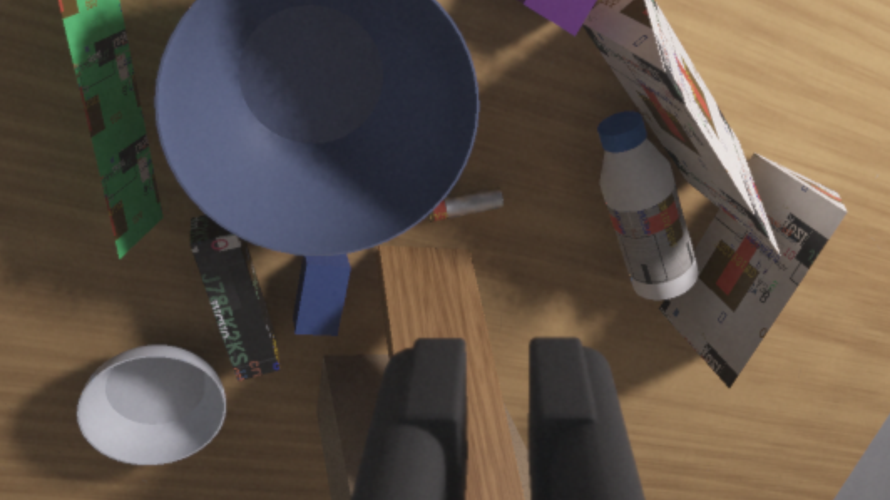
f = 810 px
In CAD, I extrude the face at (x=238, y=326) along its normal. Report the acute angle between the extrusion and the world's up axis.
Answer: 0°.
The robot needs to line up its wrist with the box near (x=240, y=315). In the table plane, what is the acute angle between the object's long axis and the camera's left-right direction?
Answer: 82°.
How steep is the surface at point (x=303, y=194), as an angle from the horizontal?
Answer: 56°.
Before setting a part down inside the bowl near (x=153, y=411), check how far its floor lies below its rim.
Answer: 1.0 in.
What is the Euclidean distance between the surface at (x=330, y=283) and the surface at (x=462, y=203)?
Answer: 3.9 in.
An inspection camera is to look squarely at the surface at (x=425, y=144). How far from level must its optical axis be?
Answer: 29°.
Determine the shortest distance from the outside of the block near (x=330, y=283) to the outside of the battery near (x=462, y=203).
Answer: 2.3 in.
